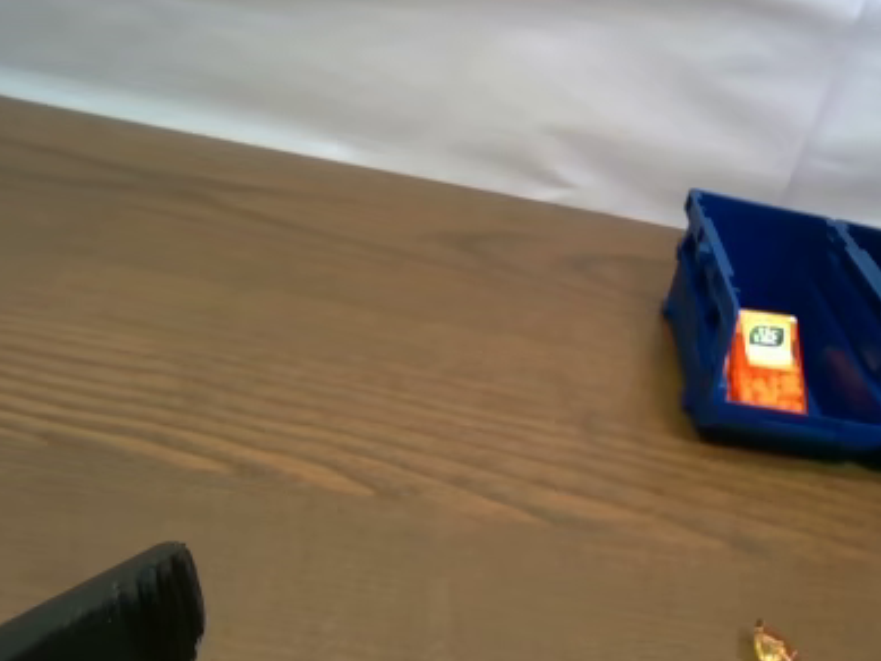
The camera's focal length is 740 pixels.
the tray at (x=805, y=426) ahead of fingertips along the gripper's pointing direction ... 24.8 cm.
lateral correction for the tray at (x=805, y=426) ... Right.
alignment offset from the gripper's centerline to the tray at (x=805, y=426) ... Right 11.9 cm, then down 13.8 cm.
